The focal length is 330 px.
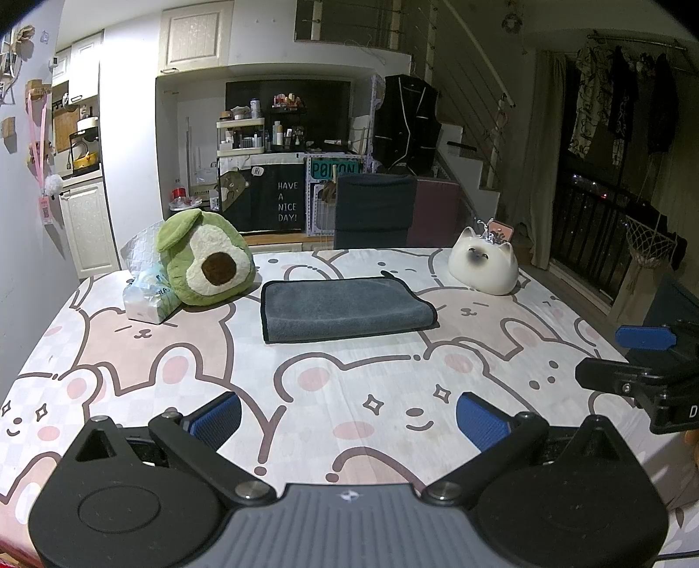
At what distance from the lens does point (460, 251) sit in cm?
71.4

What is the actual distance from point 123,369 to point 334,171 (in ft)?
6.491

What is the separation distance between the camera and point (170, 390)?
40.2cm

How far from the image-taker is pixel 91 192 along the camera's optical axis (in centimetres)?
163.7

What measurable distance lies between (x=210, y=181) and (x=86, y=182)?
101.1cm

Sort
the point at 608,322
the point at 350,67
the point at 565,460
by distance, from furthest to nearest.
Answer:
the point at 608,322 > the point at 350,67 > the point at 565,460

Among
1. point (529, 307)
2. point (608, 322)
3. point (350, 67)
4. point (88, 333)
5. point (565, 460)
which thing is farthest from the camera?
point (608, 322)

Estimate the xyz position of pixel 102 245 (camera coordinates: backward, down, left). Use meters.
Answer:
(-1.883, -0.547, 1.830)

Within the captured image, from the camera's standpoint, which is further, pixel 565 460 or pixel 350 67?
pixel 350 67

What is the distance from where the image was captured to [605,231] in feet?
7.034

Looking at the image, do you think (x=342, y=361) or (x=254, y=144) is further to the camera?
(x=254, y=144)

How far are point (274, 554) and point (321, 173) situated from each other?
2258 millimetres

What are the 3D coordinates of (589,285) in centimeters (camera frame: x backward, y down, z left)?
(-235.6, -30.1, -218.8)

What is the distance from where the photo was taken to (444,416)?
15.88 inches

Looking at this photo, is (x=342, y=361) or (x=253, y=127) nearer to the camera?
(x=342, y=361)

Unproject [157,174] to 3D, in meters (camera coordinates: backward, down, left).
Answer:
(-1.738, -0.952, 1.255)

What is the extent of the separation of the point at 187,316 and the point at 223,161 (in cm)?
182.3

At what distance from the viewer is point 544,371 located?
18.93 inches

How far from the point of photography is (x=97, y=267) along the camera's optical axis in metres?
1.966

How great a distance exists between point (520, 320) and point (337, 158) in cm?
184.4

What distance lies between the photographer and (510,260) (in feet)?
2.138

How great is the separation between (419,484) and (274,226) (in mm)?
2199

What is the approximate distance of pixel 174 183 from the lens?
2032 millimetres
